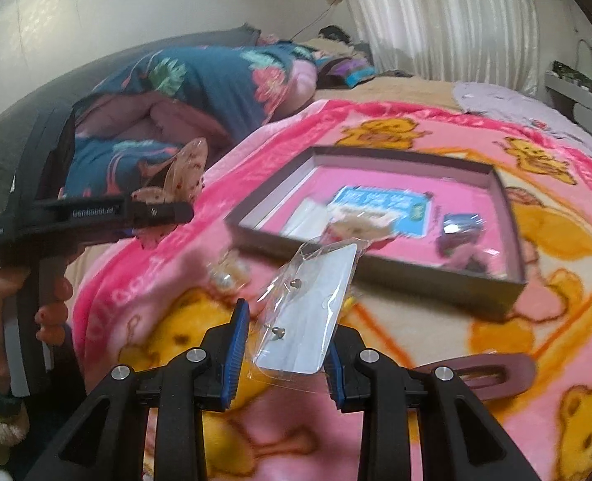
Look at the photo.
farther object (point (410, 373) | point (401, 181)):
point (401, 181)
sensor-to-point (263, 365) distance:
10.0 cm
the shallow grey box at (376, 278) range from camera:
20.7 cm
